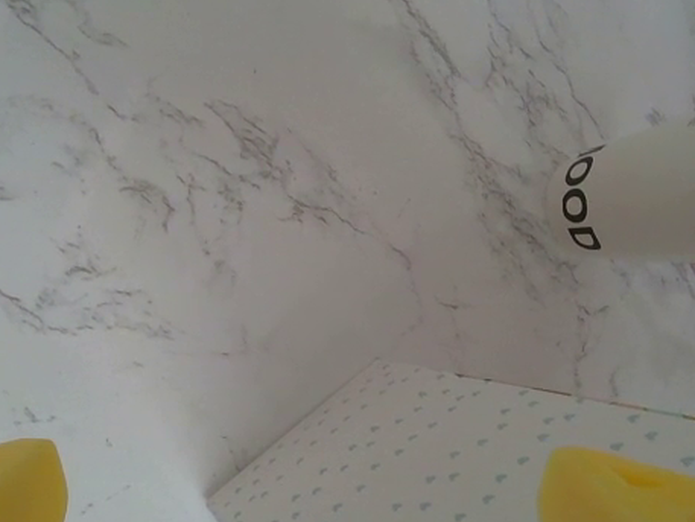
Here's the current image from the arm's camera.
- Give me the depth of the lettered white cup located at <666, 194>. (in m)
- 0.299 m
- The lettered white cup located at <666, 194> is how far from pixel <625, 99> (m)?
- 0.141 m
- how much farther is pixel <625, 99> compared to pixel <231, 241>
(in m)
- 0.144 m
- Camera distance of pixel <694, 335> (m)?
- 0.444 m
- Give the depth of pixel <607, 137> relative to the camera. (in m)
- 0.403 m
